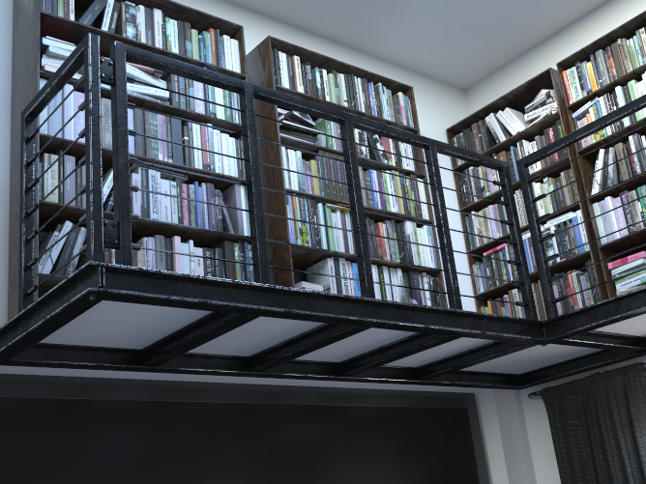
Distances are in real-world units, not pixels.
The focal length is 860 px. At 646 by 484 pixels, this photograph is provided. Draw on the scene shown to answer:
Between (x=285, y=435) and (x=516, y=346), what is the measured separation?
119 centimetres

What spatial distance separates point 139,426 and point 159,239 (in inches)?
32.0

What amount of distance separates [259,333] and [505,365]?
1820 millimetres

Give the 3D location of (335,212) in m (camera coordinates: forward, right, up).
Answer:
(4.33, 0.06, 0.15)

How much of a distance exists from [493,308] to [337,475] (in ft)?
4.90

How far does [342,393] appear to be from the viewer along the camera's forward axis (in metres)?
4.46

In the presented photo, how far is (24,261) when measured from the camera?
3127 mm

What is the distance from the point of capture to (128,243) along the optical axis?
2.74 m

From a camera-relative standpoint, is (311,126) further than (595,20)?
No

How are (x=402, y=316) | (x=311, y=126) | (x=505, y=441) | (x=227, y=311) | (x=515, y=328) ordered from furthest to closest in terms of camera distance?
(x=505, y=441), (x=311, y=126), (x=515, y=328), (x=402, y=316), (x=227, y=311)

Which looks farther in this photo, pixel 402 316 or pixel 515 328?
pixel 515 328

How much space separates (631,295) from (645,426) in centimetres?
110

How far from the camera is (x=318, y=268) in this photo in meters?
4.24

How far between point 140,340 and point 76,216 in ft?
1.83

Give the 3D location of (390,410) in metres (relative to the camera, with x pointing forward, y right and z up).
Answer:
(4.63, 0.37, -0.91)

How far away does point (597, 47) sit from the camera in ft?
15.8

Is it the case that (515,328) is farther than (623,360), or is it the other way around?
(623,360)

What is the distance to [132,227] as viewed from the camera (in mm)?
3632

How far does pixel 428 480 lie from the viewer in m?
4.63

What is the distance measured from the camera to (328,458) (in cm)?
426

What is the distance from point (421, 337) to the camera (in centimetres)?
387

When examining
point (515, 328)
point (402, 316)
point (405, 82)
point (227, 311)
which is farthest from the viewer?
point (405, 82)

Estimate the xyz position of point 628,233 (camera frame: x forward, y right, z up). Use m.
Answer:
(4.46, 1.61, 0.05)
